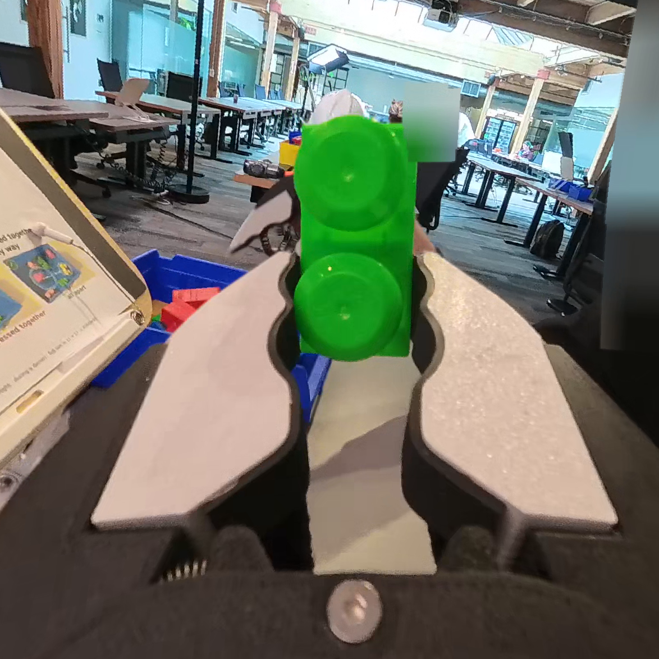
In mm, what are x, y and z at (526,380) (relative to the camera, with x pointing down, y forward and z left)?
(9, 82, -37)

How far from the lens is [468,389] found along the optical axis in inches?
3.20

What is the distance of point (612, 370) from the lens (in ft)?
1.432

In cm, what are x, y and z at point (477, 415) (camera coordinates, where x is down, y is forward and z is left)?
(1.4, 7.7, -2.6)

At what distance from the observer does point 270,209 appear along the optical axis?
481mm

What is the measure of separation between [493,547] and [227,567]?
3.4cm

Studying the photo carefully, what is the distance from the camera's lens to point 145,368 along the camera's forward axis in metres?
0.089

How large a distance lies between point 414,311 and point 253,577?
0.265 feet

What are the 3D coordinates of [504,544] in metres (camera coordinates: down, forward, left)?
(0.030, 0.064, -0.025)

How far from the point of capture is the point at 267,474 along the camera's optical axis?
70 millimetres

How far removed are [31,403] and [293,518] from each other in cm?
24.5

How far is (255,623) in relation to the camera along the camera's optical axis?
0.051 m

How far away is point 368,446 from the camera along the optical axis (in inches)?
21.03

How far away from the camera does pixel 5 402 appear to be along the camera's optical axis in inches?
10.06

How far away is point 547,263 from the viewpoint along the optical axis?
477.4 centimetres
